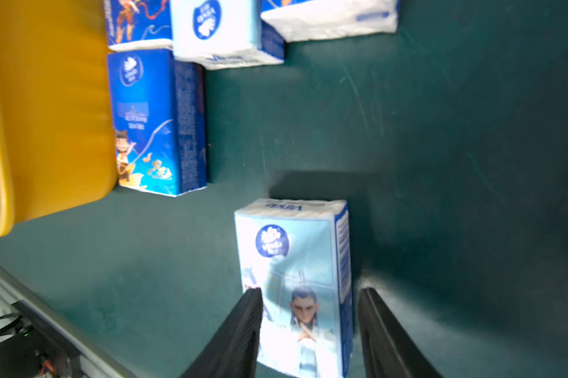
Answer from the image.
in-plane offset from the tool axis to the yellow-orange plastic tub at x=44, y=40 - Left 6.0 inches, then up 3.9 inches.
the yellow-orange plastic tub axial distance ahead of gripper - 3.5 inches.
